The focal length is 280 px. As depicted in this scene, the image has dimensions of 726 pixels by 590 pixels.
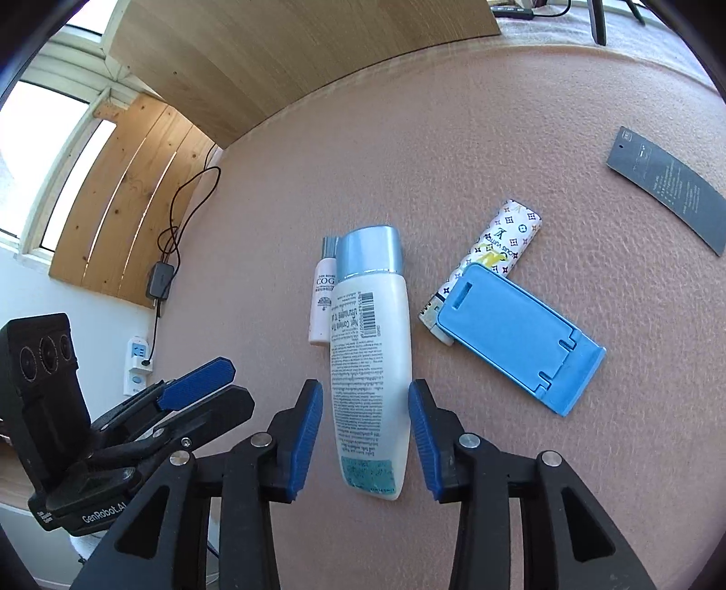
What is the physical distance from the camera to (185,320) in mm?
339

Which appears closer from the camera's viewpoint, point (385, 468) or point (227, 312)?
point (385, 468)

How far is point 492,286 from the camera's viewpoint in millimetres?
116

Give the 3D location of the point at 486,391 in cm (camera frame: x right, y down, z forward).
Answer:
(5.7, 3.6, 12.0)

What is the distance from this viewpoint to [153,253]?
0.452 metres

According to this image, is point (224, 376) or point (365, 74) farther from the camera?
point (365, 74)

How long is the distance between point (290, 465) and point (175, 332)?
39.3 centimetres

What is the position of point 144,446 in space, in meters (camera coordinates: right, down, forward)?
(-0.092, 0.055, 0.081)

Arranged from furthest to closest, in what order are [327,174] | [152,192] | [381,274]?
[152,192] > [327,174] > [381,274]

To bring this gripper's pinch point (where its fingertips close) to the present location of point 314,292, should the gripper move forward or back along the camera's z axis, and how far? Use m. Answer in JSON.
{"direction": "forward", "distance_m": 0.042}

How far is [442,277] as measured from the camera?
0.479 feet

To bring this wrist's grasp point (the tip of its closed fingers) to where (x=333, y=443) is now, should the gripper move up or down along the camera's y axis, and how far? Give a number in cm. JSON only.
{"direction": "down", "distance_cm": 4.3}

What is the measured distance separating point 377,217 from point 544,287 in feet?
0.379

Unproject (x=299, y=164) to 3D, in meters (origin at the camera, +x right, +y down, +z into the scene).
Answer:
(-0.069, -0.158, 0.258)

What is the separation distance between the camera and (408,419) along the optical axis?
0.125 meters

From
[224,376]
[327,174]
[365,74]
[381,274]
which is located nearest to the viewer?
[381,274]

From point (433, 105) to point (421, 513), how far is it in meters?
0.283

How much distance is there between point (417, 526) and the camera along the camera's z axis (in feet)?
0.390

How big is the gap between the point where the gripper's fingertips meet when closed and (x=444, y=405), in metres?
0.039

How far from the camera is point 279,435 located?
82 mm

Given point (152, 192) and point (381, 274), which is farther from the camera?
point (152, 192)

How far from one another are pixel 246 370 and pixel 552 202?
25.5cm

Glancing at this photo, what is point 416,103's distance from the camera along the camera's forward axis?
0.187 metres

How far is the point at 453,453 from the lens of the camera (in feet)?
0.241

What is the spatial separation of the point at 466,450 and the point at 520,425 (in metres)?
0.056

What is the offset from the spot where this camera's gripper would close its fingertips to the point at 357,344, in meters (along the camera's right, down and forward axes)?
(-0.005, -0.023, 0.002)

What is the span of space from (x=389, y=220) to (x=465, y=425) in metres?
0.131
